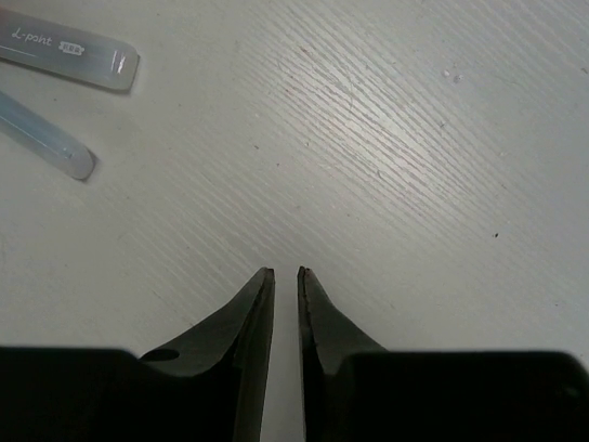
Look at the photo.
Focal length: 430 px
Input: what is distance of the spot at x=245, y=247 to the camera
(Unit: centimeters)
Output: ~21.2 centimeters.
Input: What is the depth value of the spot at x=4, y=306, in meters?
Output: ~0.229 meters.
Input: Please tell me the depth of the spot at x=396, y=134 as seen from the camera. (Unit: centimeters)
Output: ~20.3 centimeters.
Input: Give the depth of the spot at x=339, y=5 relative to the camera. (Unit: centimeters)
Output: ~20.6 centimeters.
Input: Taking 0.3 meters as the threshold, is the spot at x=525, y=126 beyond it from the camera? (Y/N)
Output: N.
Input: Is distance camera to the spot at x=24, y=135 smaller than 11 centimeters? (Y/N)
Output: N.
